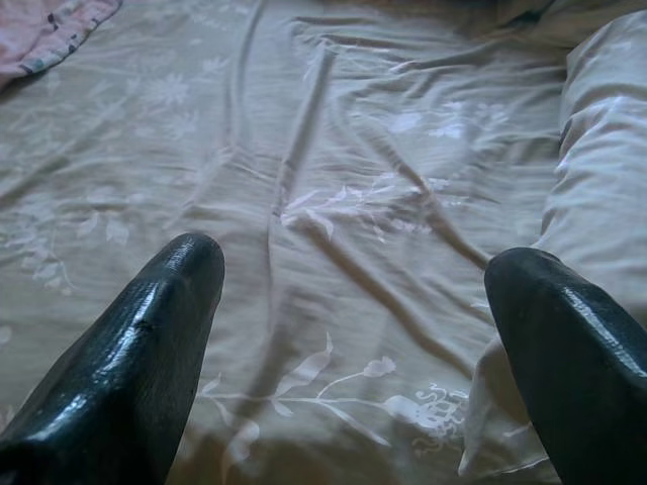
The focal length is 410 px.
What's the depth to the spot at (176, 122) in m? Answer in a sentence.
Relative to the camera, the spot at (176, 122) sits at a depth of 0.592 m.
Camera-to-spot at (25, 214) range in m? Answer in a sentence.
Looking through the camera, the spot at (25, 214) is about 0.481 m away.
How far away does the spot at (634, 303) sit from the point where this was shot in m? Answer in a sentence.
The camera's distance to the spot at (634, 303) comes out to 0.264 m.
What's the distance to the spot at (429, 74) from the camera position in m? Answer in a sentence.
The depth at the spot at (429, 74) is 0.652 m.
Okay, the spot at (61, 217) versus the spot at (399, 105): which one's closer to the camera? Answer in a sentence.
Between the spot at (61, 217) and the spot at (399, 105), the one closer to the camera is the spot at (61, 217).
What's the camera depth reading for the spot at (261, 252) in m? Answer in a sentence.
The distance from the camera to the spot at (261, 252) is 0.424 m.
